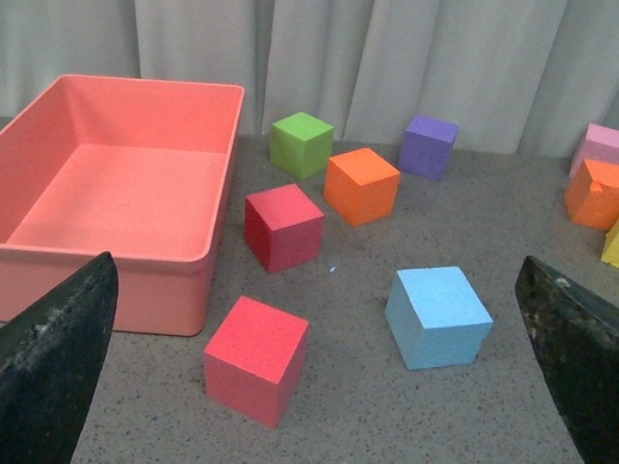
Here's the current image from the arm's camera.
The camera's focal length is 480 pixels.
the blue block located at [439, 319] left or right of hand	right
axial distance tip to the blue block located at [439, 319] (centimetres)	19
the blue block located at [439, 319] height off gripper centerline, wrist view (centimetres)	down by 22
